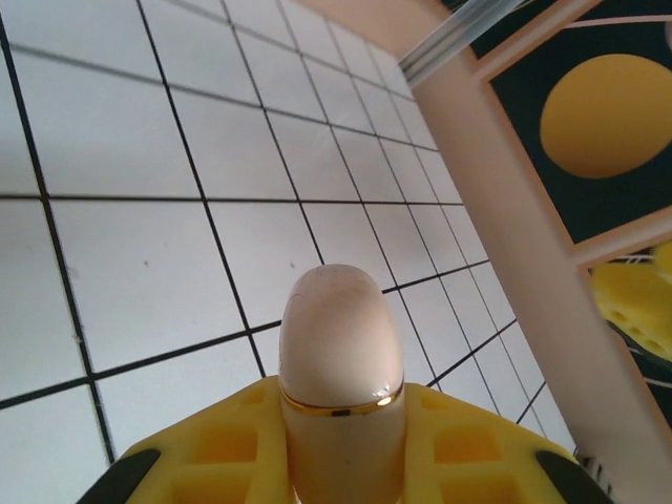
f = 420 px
the charging case at pixel (339, 357) depth estimate (millimeters): 67
more distant: the point at (361, 26) or the point at (227, 298): point at (361, 26)
deeper object, the point at (186, 357) vs the point at (65, 416): point at (186, 357)
depth of the point at (107, 135) (millimeters): 264
